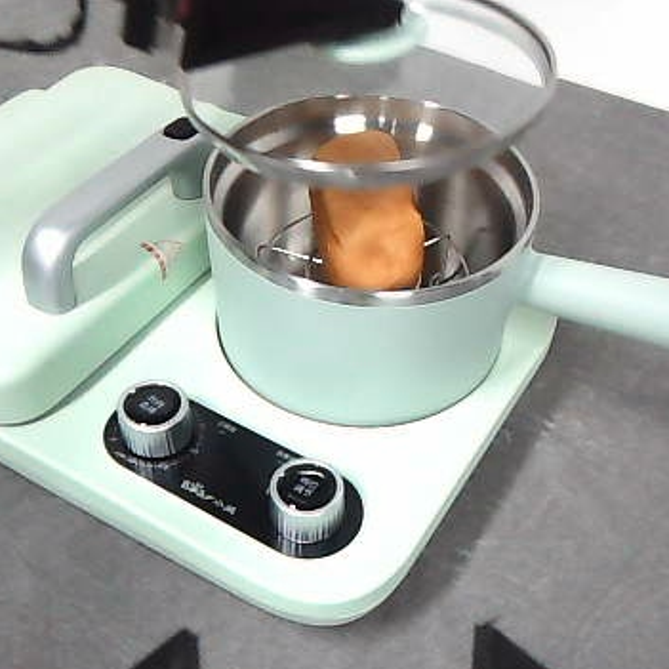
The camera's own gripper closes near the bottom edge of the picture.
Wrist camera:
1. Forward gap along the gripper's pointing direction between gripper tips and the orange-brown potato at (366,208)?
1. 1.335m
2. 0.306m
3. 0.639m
2
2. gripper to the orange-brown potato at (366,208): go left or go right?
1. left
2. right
2
